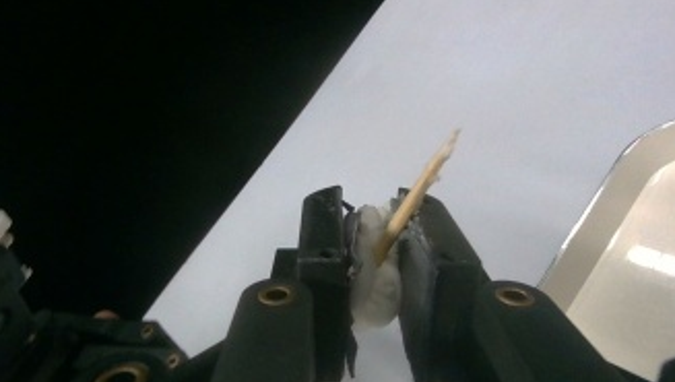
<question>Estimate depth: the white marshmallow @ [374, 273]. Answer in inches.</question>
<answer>3.6</answer>
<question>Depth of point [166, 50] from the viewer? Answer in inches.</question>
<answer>27.7</answer>
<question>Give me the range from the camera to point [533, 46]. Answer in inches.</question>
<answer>12.0</answer>
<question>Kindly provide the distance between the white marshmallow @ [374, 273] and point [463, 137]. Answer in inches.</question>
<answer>8.9</answer>
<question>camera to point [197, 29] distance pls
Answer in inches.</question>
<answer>28.1</answer>
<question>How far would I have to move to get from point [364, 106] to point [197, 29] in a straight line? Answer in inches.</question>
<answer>17.3</answer>
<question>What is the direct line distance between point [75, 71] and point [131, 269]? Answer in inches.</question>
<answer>13.4</answer>
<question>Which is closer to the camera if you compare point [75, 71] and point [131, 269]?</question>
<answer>point [75, 71]</answer>
